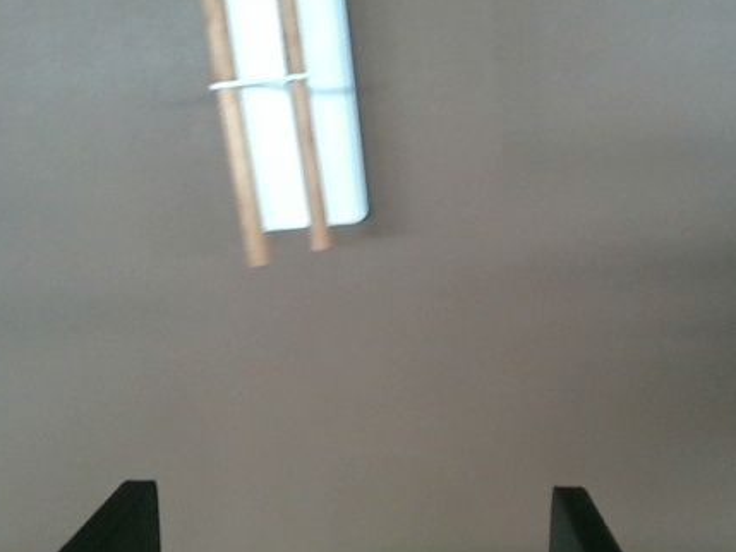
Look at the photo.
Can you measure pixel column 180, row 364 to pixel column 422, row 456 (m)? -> 0.243 metres
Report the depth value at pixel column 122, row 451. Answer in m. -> 0.654 metres
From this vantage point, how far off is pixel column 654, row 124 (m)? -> 0.533 metres
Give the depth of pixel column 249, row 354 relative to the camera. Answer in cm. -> 61.6 centimetres
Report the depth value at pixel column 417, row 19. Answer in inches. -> 20.7 inches
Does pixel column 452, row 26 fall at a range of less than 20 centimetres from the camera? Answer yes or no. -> no
